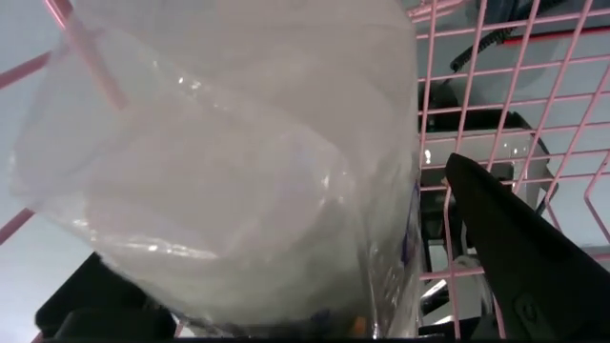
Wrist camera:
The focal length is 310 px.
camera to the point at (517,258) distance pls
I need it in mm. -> Approximately 87 mm.
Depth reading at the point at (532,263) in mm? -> The camera is 82 mm from the point at (532,263).
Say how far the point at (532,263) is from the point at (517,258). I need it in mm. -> About 5 mm.
